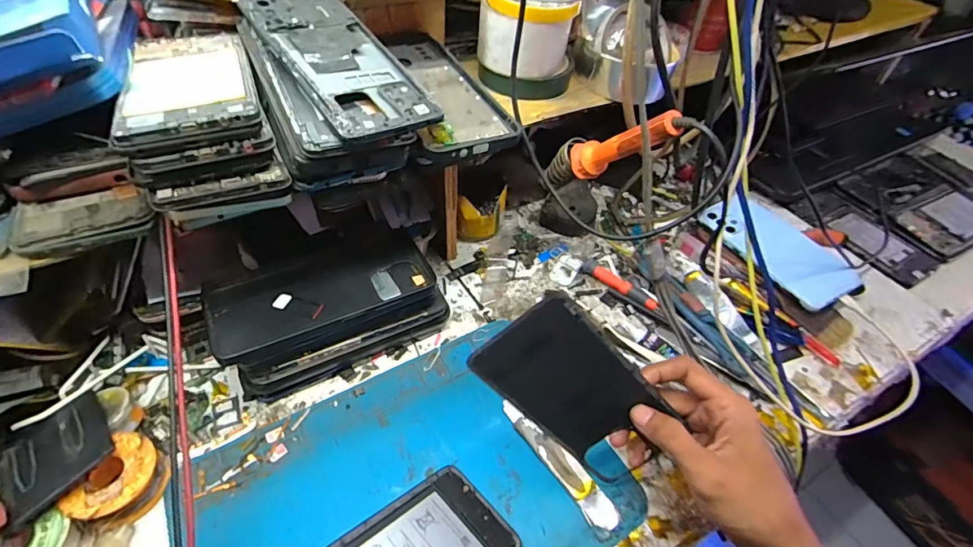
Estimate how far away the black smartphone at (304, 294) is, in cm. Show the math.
Opposite edges: (208, 342), (433, 270)
Physical span across the view ≈ 19.0 cm
Span in pixels = √((433 − 208)² + (342 − 270)²) = 236 px
Focal length ≈ 450 px
Depth = focal length × physical span / span in pixels = 450 × 19.0 / 236 = 36.2 cm
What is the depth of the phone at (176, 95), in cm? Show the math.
Opposite edges: (113, 116), (261, 115)
Physical span across the view ≈ 9.6 cm
Span in pixels = √((261 − 113)² + (116 − 115)²) = 148 px
Depth = focal length × physical span / span in pixels = 450 × 9.6 / 148 = 29.2 cm
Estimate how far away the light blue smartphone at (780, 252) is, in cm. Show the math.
Opposite edges: (719, 202), (839, 298)
Physical span across the view ≈ 16.4 cm
Span in pixels = √((839 − 719)² + (298 − 202)²) = 154 px
Depth = focal length × physical span / span in pixels = 450 × 16.4 / 154 = 47.9 cm
